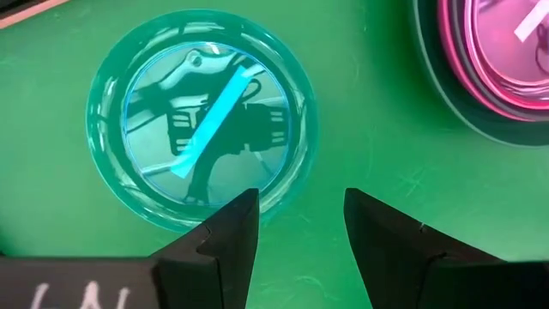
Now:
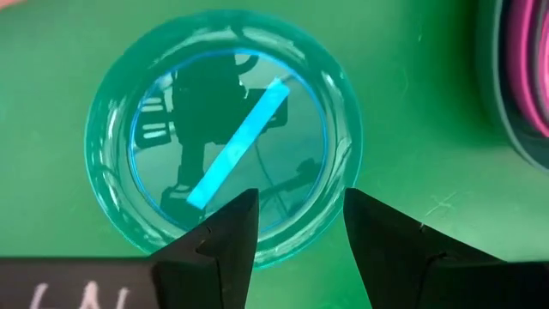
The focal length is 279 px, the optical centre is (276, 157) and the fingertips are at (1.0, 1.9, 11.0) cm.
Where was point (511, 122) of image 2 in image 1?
[452, 99]
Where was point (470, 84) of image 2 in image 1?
[416, 71]
